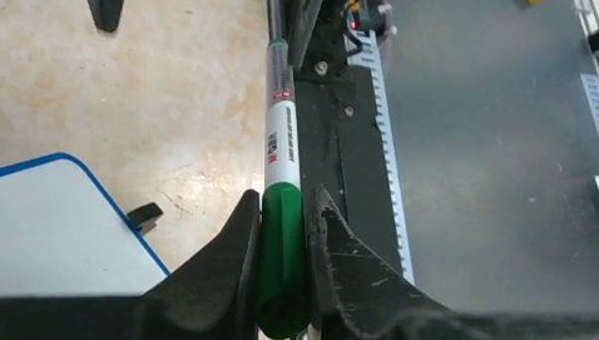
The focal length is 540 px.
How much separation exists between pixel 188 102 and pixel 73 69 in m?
0.103

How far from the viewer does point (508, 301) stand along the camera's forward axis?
0.574 metres

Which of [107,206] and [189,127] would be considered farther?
[189,127]

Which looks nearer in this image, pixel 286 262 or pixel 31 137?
pixel 286 262

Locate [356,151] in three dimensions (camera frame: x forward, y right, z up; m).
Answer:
(0.553, 0.058, 0.020)

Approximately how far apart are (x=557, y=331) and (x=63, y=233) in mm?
351

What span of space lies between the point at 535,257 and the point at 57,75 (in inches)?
20.66

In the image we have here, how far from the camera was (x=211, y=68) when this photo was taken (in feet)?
1.695

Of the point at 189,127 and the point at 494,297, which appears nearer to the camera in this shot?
the point at 189,127

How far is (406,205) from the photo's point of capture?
55.9cm

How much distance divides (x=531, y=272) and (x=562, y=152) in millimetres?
180

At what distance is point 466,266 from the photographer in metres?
0.566

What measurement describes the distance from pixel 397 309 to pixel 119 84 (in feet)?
1.446

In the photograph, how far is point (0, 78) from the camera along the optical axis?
428 mm

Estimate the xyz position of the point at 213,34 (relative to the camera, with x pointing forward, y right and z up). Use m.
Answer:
(0.530, -0.086, 0.135)

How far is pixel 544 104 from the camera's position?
0.707m

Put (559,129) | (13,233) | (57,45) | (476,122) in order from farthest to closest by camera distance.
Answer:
(559,129), (476,122), (57,45), (13,233)

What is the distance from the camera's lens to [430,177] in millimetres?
584

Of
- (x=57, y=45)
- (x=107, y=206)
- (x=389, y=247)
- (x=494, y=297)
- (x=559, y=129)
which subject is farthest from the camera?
(x=559, y=129)

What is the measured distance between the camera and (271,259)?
12.2cm

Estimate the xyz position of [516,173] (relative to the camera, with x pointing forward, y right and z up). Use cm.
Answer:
(64.3, 25.5, -0.4)

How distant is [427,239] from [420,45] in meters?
0.236

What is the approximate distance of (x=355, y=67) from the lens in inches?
23.10
